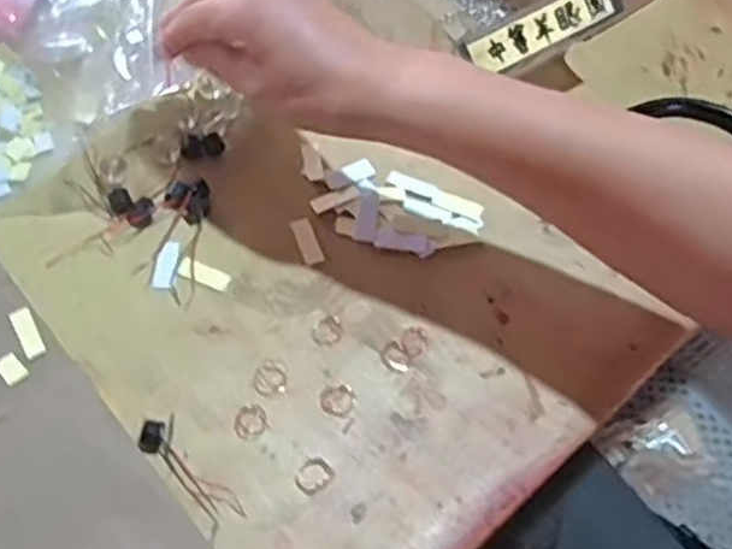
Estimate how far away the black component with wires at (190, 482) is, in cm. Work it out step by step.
Opposite edges: (140, 428), (220, 524)
True size ≈ 5.6 cm
Size in pixels = √((220 − 140)² + (524 − 428)²) = 125 px
Focal length ≈ 800 px
Distance from the camera = focal length × true size ÷ size in pixels = 800 × 5.6 ÷ 125 = 35.8 cm
